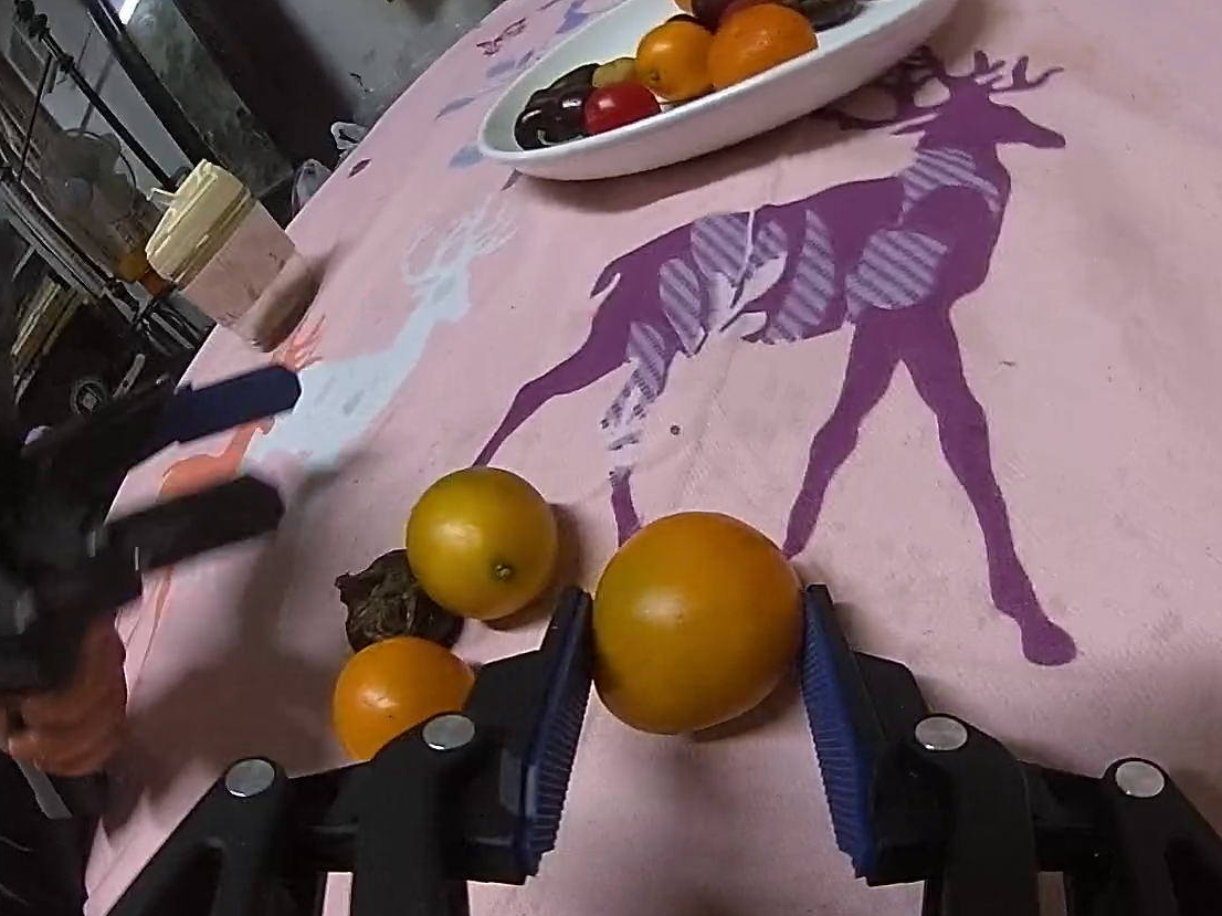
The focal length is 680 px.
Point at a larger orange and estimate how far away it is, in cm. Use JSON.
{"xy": [695, 606], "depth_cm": 10.6}
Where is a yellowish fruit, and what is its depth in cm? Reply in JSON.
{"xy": [481, 536], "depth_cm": 14.4}
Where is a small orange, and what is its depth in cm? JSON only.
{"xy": [757, 37], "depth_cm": 21.9}
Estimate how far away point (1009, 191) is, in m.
0.17
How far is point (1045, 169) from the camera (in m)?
0.17
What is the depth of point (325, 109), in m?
1.39
